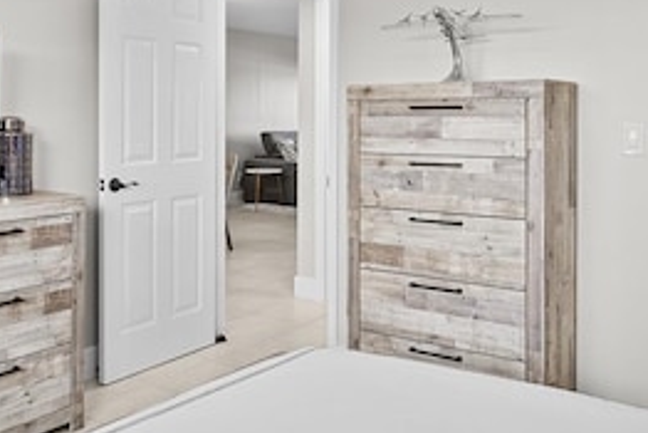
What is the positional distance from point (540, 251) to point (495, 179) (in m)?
0.32

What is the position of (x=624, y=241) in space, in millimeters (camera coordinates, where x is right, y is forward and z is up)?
(1212, 3247, -88)

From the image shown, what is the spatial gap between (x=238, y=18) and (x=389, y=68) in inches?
239

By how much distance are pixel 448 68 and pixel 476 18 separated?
256 mm

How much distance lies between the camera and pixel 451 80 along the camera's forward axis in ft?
11.2

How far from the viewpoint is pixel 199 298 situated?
430 centimetres

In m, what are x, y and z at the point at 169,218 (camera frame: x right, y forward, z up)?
(-0.81, 4.08, 0.00)

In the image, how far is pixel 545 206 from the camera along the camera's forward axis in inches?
120

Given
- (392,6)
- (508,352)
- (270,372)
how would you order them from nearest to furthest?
(270,372) < (508,352) < (392,6)

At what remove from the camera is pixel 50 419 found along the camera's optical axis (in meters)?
3.16

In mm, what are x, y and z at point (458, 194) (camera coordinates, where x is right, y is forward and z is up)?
(539, 3183, 99)

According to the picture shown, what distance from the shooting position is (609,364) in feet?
10.9

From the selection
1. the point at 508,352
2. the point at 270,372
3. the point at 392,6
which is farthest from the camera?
the point at 392,6

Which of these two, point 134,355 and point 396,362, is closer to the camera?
point 396,362

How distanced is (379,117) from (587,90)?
87 centimetres

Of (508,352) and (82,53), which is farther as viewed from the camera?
(82,53)

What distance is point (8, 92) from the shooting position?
11.3 feet

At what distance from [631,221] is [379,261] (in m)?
1.03

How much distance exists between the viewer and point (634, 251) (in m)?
3.23

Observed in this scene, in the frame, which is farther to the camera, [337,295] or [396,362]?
[337,295]

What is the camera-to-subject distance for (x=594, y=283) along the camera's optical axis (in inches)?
131

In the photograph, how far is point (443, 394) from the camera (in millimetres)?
1825

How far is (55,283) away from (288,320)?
2.04 metres
